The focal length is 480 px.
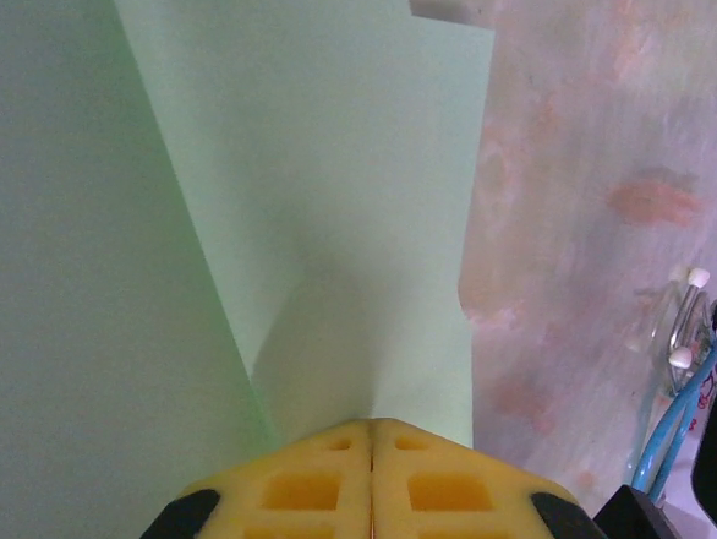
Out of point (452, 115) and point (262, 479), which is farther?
point (452, 115)

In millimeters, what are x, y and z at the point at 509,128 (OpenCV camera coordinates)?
(36, -34, 113)

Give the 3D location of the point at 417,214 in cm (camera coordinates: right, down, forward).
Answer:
(1.2, -1.1, 9.8)

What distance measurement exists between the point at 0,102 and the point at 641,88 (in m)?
0.186

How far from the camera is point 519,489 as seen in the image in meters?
0.065

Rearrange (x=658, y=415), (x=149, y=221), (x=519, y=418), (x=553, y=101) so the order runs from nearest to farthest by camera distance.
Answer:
(x=149, y=221) → (x=553, y=101) → (x=519, y=418) → (x=658, y=415)

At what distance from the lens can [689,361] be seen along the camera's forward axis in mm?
301

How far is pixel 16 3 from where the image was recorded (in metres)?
0.046

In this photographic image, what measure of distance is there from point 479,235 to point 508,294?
0.029 meters

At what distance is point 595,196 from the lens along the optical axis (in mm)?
163

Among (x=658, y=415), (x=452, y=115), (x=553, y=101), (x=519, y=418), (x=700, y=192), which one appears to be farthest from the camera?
(x=658, y=415)

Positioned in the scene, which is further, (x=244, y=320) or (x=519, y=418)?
(x=519, y=418)

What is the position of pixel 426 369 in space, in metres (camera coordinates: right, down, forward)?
(0.017, 0.024, 0.117)

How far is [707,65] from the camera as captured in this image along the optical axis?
0.703ft

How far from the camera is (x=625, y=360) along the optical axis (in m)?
0.258

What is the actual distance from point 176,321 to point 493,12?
85 mm

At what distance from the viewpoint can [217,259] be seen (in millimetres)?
69

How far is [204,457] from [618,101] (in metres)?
0.159

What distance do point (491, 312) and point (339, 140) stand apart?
0.075 meters

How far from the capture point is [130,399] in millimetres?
66

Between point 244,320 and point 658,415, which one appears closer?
point 244,320

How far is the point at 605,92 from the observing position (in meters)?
0.145

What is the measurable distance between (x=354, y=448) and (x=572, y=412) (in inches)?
6.76
